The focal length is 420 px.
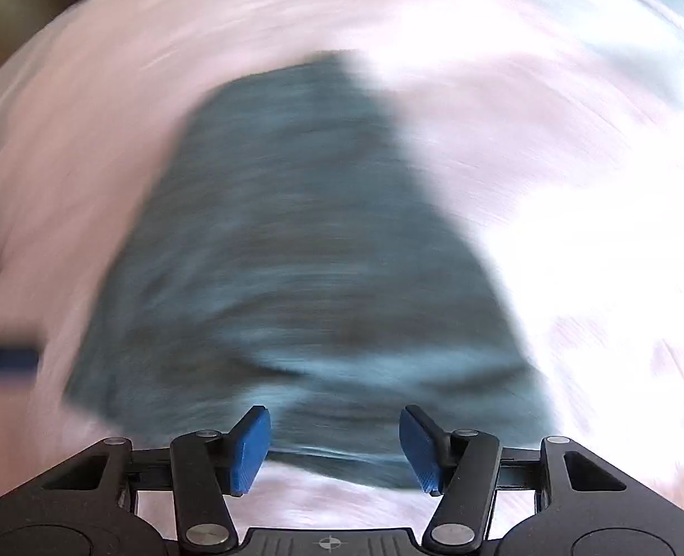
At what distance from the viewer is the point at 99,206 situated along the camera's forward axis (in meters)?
0.37

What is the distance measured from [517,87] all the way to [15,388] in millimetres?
522

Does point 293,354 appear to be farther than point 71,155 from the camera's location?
No

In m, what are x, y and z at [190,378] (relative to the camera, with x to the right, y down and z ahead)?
(-0.094, 0.061, 0.242)

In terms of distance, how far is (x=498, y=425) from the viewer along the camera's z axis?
195 millimetres

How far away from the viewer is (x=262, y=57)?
43.5 centimetres

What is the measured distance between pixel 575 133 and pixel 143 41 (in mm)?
634

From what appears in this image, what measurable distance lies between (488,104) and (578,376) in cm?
24.0

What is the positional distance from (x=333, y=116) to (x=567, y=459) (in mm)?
323

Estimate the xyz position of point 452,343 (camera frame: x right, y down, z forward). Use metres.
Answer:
(0.060, 0.035, 0.219)

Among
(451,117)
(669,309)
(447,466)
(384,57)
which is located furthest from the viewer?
(384,57)

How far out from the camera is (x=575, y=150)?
11.13 inches

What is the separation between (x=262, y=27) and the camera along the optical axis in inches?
18.75

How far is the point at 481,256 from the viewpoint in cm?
24.6

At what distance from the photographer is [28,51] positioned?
0.80 metres

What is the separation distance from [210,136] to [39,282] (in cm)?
22.1

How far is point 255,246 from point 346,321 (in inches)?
3.54

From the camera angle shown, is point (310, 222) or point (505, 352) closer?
point (505, 352)

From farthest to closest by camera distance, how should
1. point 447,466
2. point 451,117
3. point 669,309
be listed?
point 451,117, point 669,309, point 447,466

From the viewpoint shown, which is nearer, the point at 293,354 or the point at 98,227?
the point at 293,354

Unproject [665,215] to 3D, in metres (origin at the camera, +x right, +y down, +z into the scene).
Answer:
(0.238, -0.052, 0.240)

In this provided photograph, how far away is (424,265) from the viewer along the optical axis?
9.75 inches

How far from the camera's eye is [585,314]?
0.22 m
